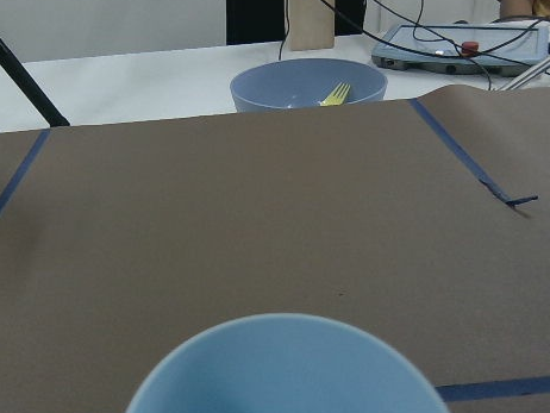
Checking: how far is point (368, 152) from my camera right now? 508 millimeters
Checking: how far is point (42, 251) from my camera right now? 393 millimeters
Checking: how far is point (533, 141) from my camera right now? 514 millimeters
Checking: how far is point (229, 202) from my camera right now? 441 millimeters
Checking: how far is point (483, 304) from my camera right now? 330 millimeters
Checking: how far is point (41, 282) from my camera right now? 362 millimeters
